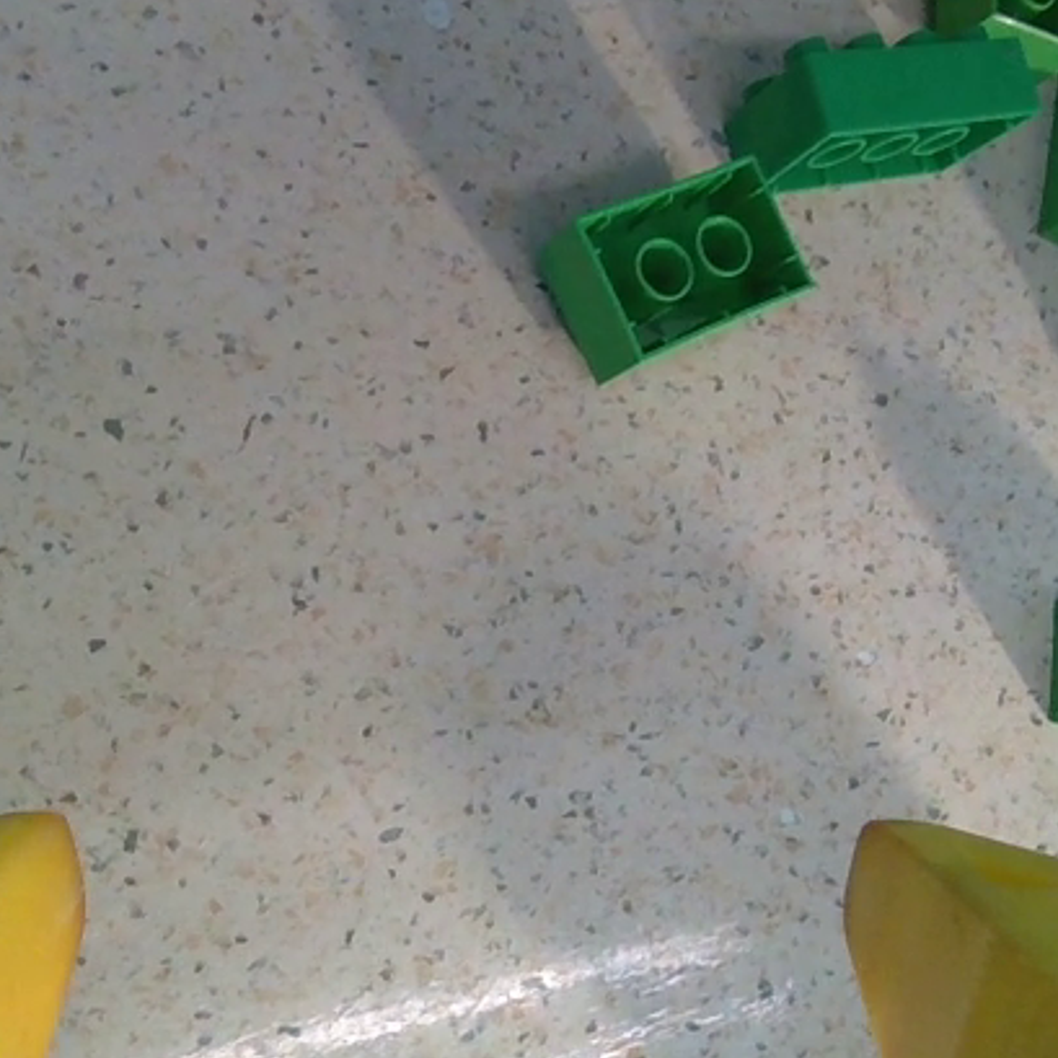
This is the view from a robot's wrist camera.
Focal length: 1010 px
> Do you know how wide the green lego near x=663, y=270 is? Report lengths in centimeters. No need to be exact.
3 cm wide.
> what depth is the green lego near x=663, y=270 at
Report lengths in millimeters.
That's 212 mm.
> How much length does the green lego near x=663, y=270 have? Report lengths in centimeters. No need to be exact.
5 cm or so.
